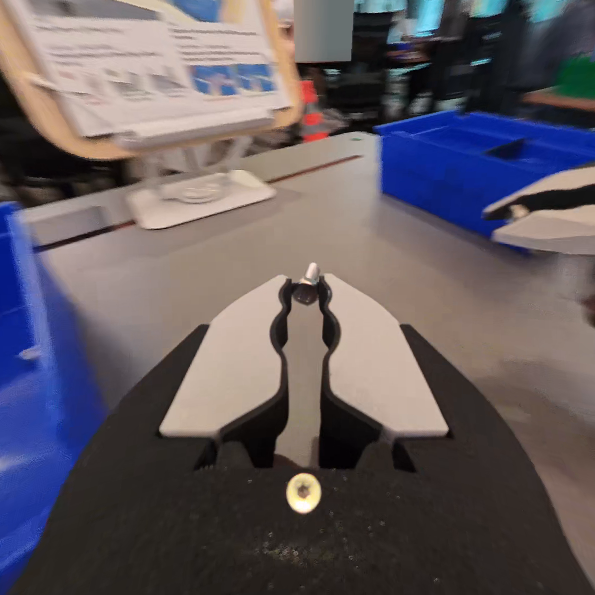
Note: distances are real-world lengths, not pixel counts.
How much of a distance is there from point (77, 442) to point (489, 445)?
156 mm

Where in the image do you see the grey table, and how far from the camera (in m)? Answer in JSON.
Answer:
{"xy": [335, 218], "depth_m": 0.439}

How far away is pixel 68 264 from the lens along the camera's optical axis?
1.245 feet

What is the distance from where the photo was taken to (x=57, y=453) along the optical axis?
0.205m

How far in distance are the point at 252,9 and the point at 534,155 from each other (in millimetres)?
482

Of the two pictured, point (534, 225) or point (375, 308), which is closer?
point (375, 308)

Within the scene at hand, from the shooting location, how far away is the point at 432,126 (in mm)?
501

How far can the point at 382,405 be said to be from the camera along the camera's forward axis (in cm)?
6.7

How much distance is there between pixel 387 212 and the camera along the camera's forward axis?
0.446 meters

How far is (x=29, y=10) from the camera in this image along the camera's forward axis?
28.7cm

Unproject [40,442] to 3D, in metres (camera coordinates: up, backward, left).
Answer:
(-0.106, -0.211, 0.185)

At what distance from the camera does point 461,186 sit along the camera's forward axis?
37.1 centimetres

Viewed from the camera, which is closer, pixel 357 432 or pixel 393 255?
pixel 357 432

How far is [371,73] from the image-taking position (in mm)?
2442

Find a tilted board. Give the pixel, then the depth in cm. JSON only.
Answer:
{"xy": [137, 48], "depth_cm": 33.2}

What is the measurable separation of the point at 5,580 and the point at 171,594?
16.5 centimetres

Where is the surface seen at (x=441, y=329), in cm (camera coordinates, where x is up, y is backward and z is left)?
(-3.1, -26.6, -14.2)

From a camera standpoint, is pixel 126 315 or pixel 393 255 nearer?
pixel 126 315

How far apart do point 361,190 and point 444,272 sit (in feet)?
0.825

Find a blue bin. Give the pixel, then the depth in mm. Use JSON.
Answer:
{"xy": [479, 167], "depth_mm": 337}
